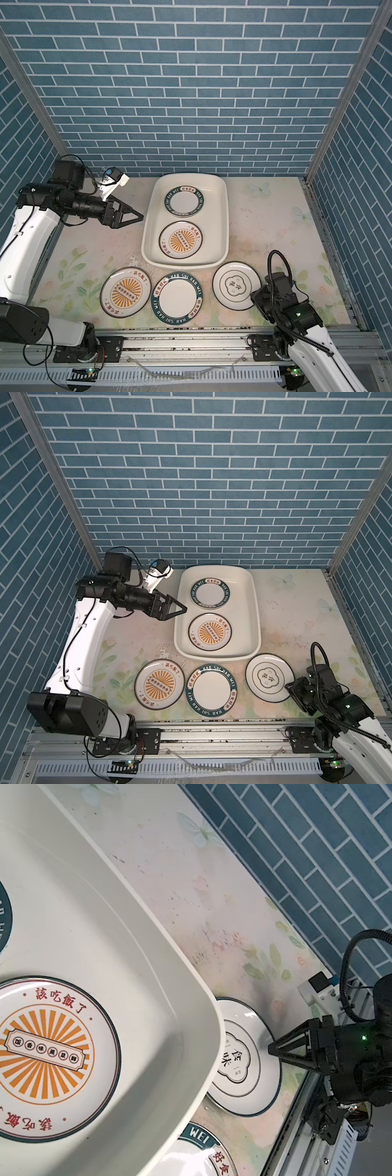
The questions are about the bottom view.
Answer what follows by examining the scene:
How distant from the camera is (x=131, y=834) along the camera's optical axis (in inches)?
24.72

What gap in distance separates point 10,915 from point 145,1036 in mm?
217

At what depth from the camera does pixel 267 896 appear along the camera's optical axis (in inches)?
30.93

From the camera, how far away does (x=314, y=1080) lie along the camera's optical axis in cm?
61.5

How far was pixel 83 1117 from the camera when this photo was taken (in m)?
0.368

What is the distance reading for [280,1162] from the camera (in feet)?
1.640

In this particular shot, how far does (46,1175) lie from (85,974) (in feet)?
0.752

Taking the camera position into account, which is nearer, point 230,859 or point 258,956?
point 258,956

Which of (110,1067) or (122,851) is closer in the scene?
(110,1067)

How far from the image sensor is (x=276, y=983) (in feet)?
2.217

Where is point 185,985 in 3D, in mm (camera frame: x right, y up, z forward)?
(-16, -10, 451)

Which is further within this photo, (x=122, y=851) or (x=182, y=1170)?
(x=122, y=851)

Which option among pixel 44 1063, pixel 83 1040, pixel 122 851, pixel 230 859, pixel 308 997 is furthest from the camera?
pixel 230 859

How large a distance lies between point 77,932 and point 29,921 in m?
0.061

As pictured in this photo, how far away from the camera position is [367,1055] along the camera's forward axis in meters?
0.485

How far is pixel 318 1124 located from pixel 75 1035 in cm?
41.9

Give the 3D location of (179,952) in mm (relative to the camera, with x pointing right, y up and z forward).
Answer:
(-23, 30, 440)

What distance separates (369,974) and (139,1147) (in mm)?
701

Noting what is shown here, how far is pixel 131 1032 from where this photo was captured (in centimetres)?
45.0

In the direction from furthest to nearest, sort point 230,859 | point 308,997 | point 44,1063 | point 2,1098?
point 230,859, point 308,997, point 44,1063, point 2,1098

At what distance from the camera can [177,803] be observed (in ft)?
2.460

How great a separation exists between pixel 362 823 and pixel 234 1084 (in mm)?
532

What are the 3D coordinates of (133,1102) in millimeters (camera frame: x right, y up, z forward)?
(-80, -145, 409)
